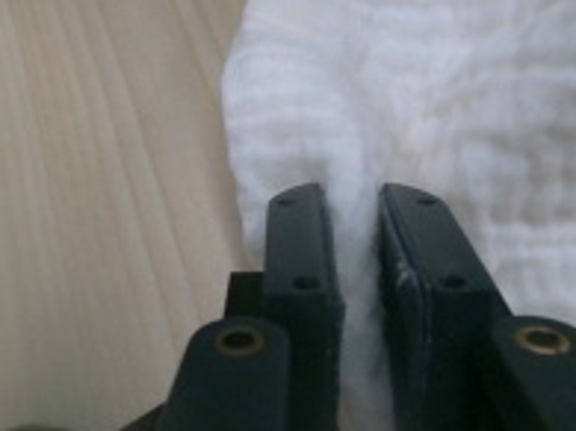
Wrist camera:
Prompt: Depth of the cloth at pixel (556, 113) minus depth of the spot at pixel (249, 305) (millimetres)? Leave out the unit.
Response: 32

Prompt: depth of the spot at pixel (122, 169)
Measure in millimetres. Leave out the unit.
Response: 139

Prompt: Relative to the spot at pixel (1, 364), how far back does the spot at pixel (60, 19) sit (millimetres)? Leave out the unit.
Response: 47

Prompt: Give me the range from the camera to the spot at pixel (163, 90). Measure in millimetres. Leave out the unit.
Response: 148

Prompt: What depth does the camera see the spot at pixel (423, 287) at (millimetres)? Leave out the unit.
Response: 75

